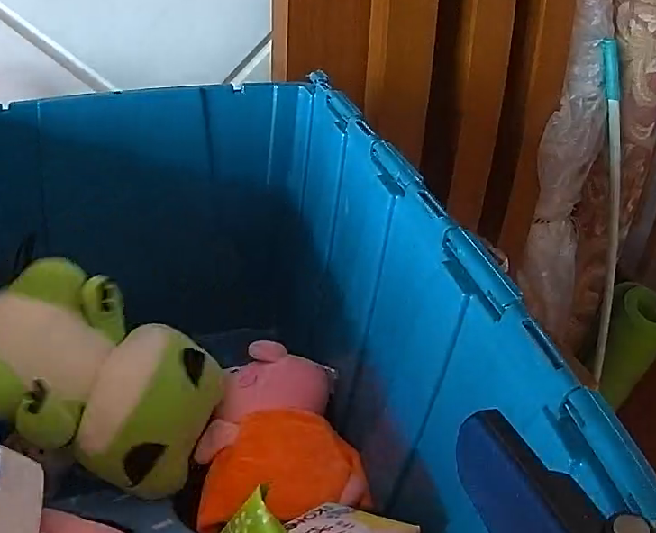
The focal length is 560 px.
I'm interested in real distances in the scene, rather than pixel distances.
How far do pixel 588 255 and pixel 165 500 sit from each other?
3.268 feet

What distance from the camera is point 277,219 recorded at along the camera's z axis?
0.584 m

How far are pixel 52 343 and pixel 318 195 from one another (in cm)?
25.6

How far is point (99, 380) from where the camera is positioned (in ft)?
1.202

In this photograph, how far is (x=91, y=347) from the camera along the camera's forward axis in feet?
1.243

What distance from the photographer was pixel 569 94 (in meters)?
0.862

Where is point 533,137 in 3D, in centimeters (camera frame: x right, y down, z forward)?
(35.2, -21.1, 87.6)

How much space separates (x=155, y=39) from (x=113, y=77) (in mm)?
79

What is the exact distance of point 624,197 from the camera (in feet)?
3.338

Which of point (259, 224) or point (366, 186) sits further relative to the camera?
point (259, 224)

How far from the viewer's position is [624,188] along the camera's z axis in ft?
3.284

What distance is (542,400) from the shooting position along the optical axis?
208 mm

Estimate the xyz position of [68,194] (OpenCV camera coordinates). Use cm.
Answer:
(-25.8, -7.2, 51.3)

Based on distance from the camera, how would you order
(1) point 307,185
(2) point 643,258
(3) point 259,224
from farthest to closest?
1. (2) point 643,258
2. (3) point 259,224
3. (1) point 307,185

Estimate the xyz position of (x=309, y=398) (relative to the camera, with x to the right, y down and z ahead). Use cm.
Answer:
(-1.2, 10.1, 42.0)

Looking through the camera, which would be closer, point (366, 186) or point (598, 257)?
point (366, 186)

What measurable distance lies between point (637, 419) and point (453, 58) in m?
1.057

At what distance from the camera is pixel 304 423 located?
1.275 ft

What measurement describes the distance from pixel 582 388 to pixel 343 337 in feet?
0.830

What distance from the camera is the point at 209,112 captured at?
516mm

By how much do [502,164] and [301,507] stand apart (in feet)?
2.409

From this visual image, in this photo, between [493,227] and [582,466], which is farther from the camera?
[493,227]

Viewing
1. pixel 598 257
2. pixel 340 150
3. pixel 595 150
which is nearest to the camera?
pixel 340 150
